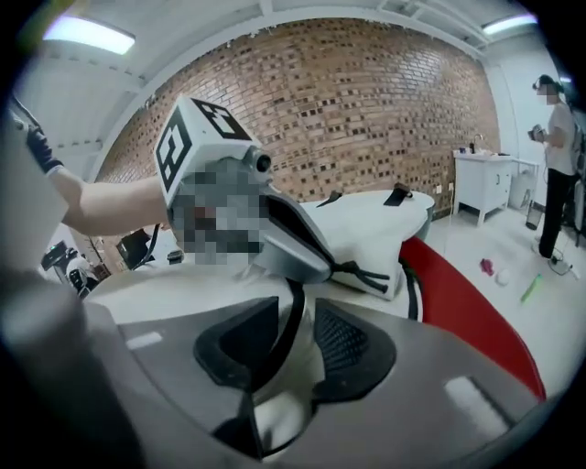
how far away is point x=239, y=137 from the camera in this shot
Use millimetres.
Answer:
109 millimetres
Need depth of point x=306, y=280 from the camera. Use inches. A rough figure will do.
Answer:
4 inches
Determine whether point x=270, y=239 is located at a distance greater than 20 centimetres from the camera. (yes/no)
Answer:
No
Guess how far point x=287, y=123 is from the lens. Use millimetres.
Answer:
964 millimetres
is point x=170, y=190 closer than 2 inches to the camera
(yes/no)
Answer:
No
